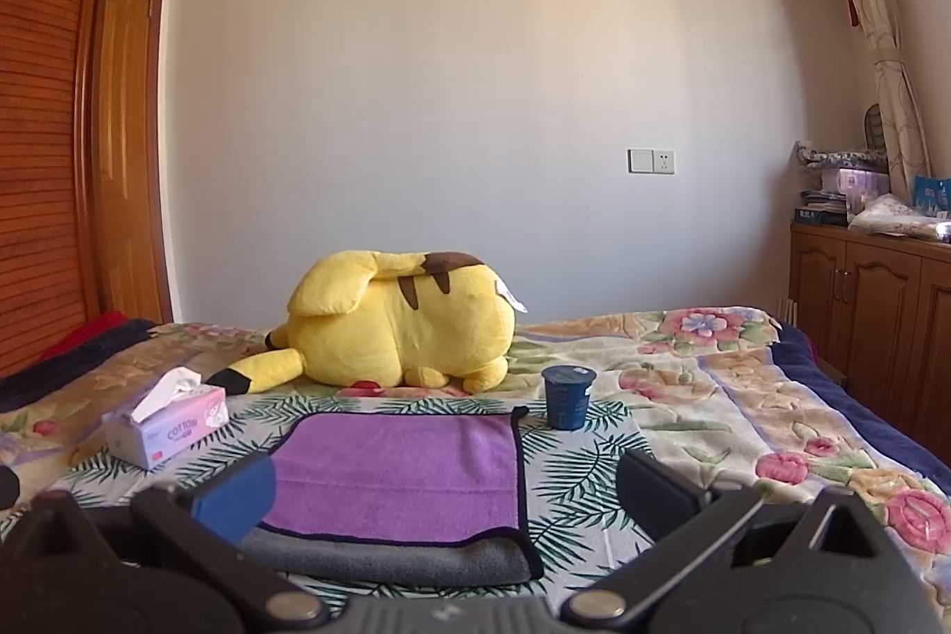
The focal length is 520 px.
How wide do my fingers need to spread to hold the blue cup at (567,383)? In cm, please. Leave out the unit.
5.2
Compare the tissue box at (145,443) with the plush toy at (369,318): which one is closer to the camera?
tissue box
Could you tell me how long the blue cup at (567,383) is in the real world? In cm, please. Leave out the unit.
8.0
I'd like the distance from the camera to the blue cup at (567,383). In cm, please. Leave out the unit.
59.2
